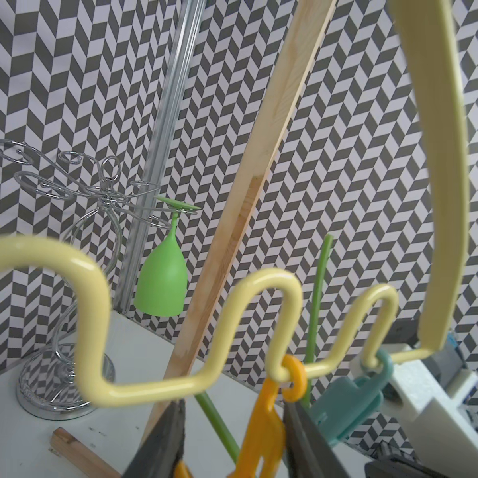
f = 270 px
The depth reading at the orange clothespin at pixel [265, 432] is 0.087 m.
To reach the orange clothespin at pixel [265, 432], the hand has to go right.
